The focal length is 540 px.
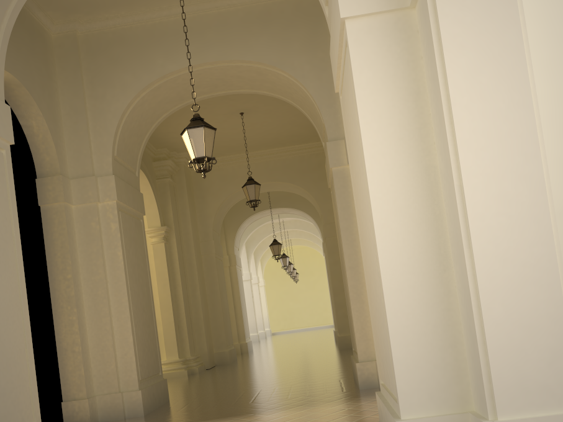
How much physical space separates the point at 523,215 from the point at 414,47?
1.60 meters

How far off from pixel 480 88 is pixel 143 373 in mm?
7146

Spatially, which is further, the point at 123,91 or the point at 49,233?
the point at 123,91

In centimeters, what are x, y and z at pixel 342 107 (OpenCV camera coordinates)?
(62, -102, 567)

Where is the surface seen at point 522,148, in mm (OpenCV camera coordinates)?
(1666, -426, 3873)

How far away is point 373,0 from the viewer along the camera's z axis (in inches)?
178

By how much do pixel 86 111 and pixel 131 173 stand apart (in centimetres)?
133

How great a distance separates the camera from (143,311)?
31.2 ft

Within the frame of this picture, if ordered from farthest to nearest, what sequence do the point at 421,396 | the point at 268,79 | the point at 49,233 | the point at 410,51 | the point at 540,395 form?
the point at 268,79 → the point at 49,233 → the point at 410,51 → the point at 421,396 → the point at 540,395

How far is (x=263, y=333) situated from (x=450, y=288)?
101ft

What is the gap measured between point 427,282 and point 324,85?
5.71m

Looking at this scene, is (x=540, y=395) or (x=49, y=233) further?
(x=49, y=233)

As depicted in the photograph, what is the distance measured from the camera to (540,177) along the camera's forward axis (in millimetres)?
3829

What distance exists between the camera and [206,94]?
1071 centimetres

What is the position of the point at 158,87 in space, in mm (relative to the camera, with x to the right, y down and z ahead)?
(-2106, -2076, 9724)

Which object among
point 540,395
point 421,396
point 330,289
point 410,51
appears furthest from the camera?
point 330,289

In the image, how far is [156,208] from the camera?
15.5 meters

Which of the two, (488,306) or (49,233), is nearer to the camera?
(488,306)

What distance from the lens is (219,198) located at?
17789mm

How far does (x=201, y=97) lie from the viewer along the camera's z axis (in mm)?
10721

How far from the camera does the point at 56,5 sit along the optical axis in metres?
9.08

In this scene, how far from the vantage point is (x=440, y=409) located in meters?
3.96

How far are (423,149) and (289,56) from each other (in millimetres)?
5504
